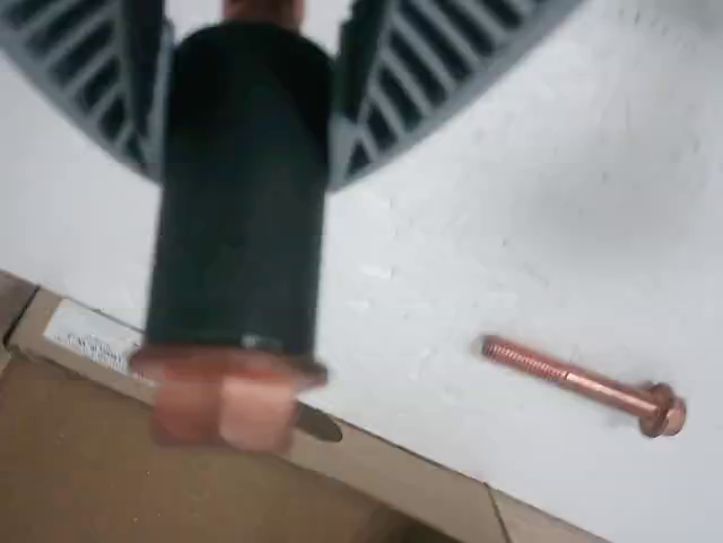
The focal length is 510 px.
viewer distance to the sleeve seen at x=242, y=191:
0.102 m
distance camera to point x=305, y=172:
0.110 m
camera-to-point x=231, y=37 distance:
0.109 m
point x=271, y=68 camera depth:
0.109 m
point x=262, y=393 distance from viewpoint:
0.097 m
